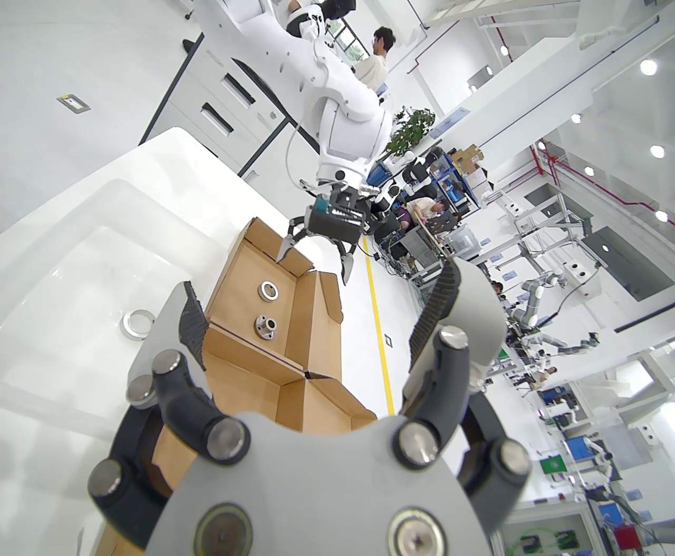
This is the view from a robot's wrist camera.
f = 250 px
<question>What's the spatial distance between the metal flange @ (266, 326) and the point at (499, 271) in m? Just the number.</question>
<answer>5.6</answer>
<question>Check: the metal flange @ (266, 326) nearer than 0.3 m to camera? (Y/N)</question>
<answer>N</answer>
<question>Depth estimate for the point at (514, 340), please. (in m) Just the number.</question>
<answer>3.8</answer>
<question>does the camera sit more than 3 m from the point at (499, 271)
(Y/N)</question>
<answer>Y</answer>
<question>What depth does the camera see the point at (277, 397) at in m? Just the number.</question>
<answer>0.5</answer>
<question>How much distance separates the camera from the point at (470, 257) in m? Just the number.</question>
<answer>4.5</answer>
<question>What's the camera's distance to the point at (499, 258) in m? Just the number.</question>
<answer>4.9</answer>
<question>What's the distance to the point at (495, 139) from the camera position in m? Just the number.</question>
<answer>4.3</answer>
